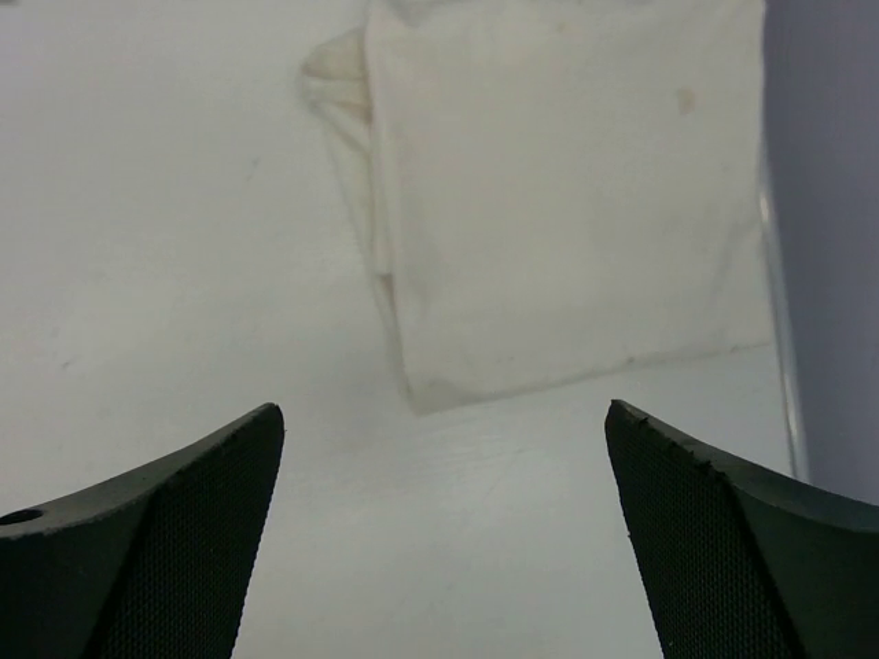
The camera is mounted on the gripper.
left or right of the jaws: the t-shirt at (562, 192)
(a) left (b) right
b

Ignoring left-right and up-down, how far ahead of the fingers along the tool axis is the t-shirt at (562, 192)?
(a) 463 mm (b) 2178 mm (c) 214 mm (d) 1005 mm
c

